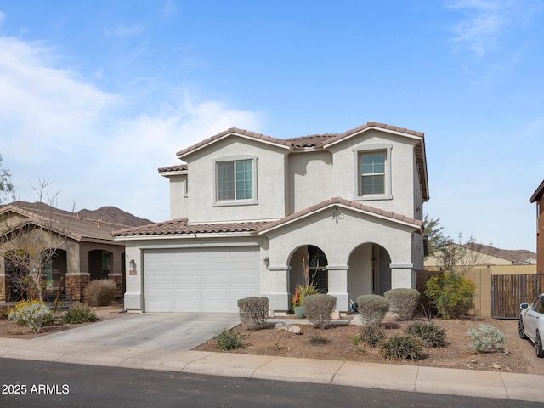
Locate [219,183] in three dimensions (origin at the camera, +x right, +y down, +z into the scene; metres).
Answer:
(-2.07, -0.82, 21.42)

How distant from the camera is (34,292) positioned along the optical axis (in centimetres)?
2305

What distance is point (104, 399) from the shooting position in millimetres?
8750

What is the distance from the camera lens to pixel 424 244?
28.7 meters

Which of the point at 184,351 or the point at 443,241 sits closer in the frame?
the point at 184,351

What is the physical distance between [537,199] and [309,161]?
15905 millimetres

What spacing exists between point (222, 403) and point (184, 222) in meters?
14.3

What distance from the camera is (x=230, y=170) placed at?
21.3 meters

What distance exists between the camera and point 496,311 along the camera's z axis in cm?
1895

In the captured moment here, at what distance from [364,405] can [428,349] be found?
15.6 feet

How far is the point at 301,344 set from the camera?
13.4 metres

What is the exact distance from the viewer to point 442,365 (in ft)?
37.4

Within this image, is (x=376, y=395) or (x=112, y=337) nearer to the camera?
(x=376, y=395)

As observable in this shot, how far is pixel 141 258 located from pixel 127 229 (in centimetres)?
131

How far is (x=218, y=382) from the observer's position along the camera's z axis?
33.3 ft

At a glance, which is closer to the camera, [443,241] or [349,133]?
[349,133]

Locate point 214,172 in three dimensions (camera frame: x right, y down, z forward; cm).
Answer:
(-226, -126, 2133)

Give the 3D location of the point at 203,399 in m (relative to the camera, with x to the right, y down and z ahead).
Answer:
(-1.11, 3.18, 8.77)

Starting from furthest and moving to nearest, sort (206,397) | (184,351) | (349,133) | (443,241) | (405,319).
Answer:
(443,241) > (349,133) > (405,319) > (184,351) > (206,397)

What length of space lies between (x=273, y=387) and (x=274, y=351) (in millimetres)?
3013

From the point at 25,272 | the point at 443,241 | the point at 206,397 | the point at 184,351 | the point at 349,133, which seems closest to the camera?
the point at 206,397

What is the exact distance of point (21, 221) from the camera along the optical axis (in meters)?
25.7

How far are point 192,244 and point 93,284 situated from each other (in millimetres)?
6562
